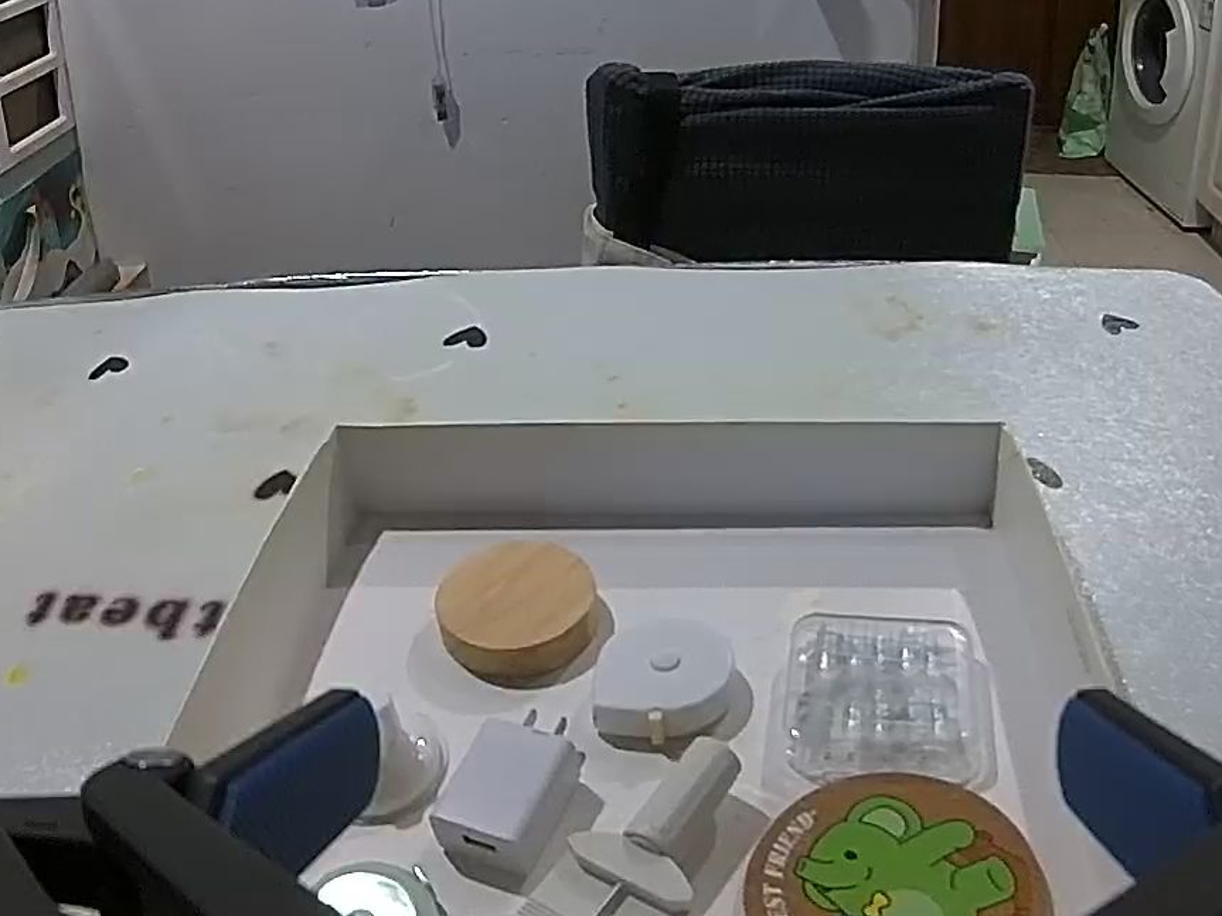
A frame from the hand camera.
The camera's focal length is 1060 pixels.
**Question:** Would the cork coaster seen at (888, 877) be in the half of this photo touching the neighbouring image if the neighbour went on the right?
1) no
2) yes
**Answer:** 2

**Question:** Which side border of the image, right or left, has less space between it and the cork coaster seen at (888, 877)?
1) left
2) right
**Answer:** 2

